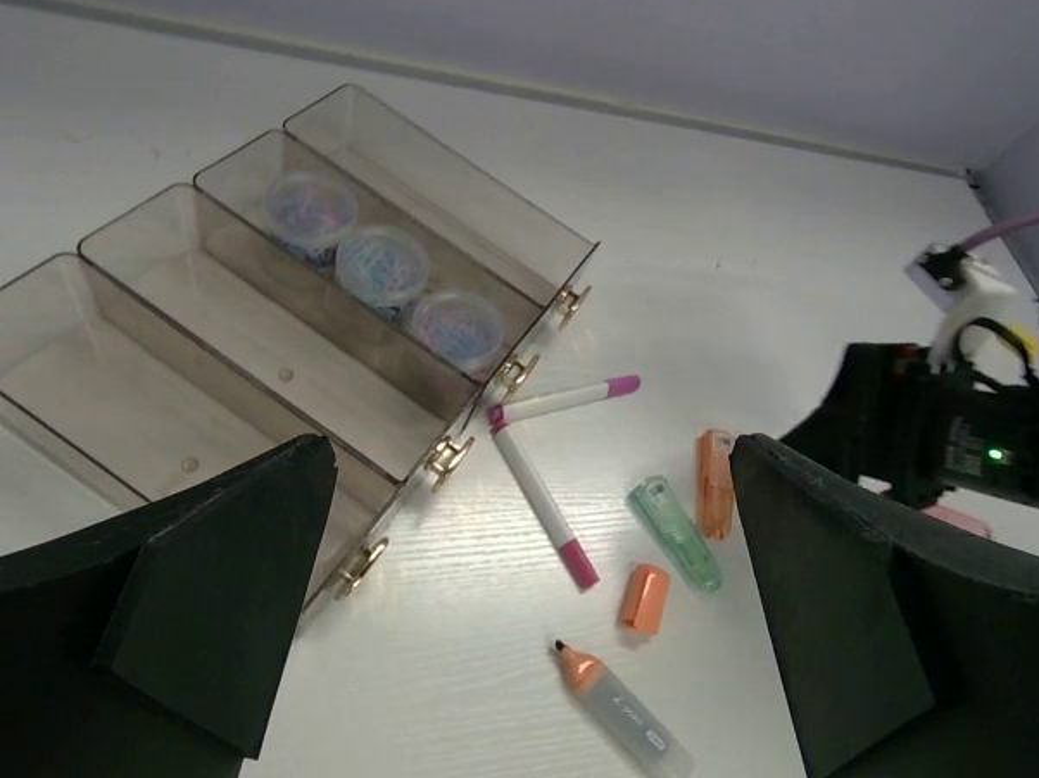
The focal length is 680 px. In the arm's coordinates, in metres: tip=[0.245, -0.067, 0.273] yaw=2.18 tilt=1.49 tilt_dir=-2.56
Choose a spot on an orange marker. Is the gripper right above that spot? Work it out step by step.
Orange marker: pixel (615, 708)
Going straight down, the gripper lands at: (387, 671)
Gap right in the image: about 0.128 m
Gap up in the image: about -0.014 m
Image right, in the arm's axes = (cos(yaw), sin(yaw)) = (cos(2.18), sin(2.18)) = (-0.572, 0.820)
Image up, in the arm's axes = (-sin(yaw), cos(yaw)) = (-0.820, -0.572)
Move = gap right * image right + gap up * image up = 0.128 * (-0.572, 0.820) + (-0.014) * (-0.820, -0.572) = (-0.062, 0.113) m
Goal = tip + move = (0.245, -0.067) + (-0.062, 0.113) = (0.183, 0.046) m
Length of the move = sqrt((-0.062)^2 + 0.113^2) = 0.129 m
Lined up (within 0.02 m)? 0.129 >= 0.02, so no
